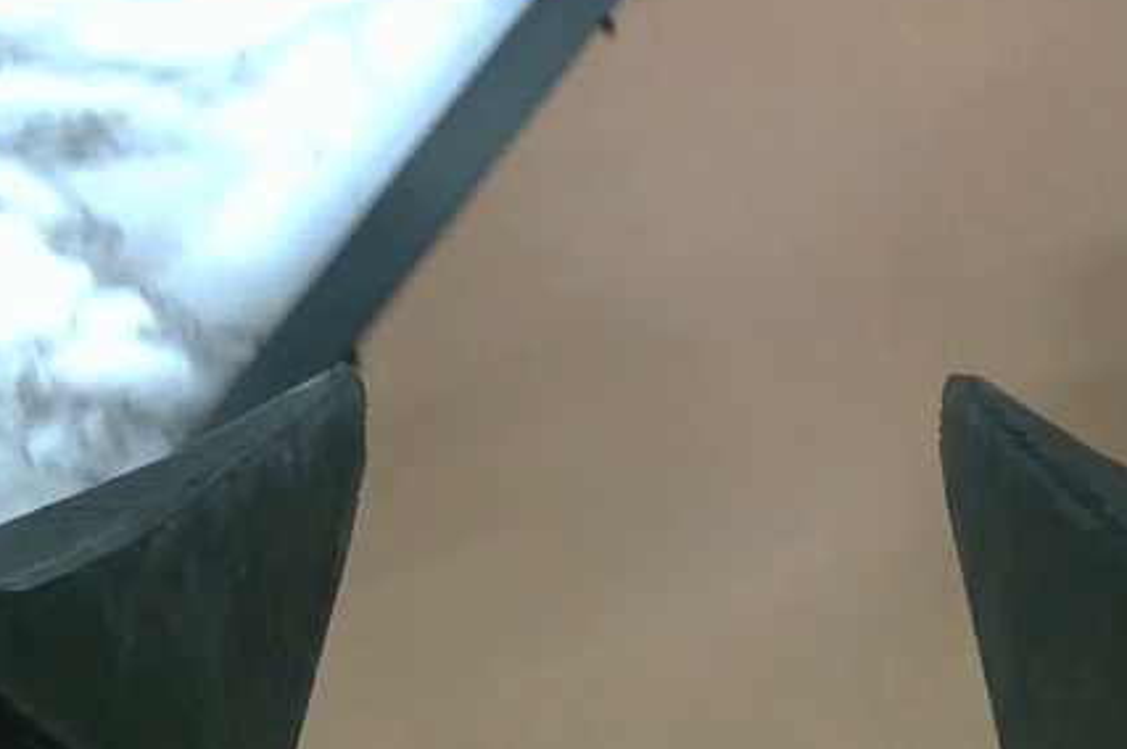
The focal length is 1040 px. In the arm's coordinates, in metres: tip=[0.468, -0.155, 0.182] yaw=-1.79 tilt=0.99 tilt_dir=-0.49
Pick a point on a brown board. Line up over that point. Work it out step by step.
Brown board: at (948, 96)
Where the gripper would land: (472, 371)
Error right in the image ≈ 0.156 m
Error up in the image ≈ 0.090 m
Image right, in the arm's axes = (cos(yaw), sin(yaw)) = (cos(-1.79), sin(-1.79)) = (-0.217, -0.976)
Image up, in the arm's axes = (-sin(yaw), cos(yaw)) = (0.976, -0.217)
Move = error right × image right + error up × image up = 0.156 × (-0.217, -0.976) + 0.090 × (0.976, -0.217) = (0.054, -0.172) m
Target = tip + move = (0.468, -0.155) + (0.054, -0.172) = (0.522, -0.327) m
Length of the move = √(0.054² + (-0.172)²) = 0.180 m
Lined up already (within 0.02 m)? 0.180 ≥ 0.02, so no
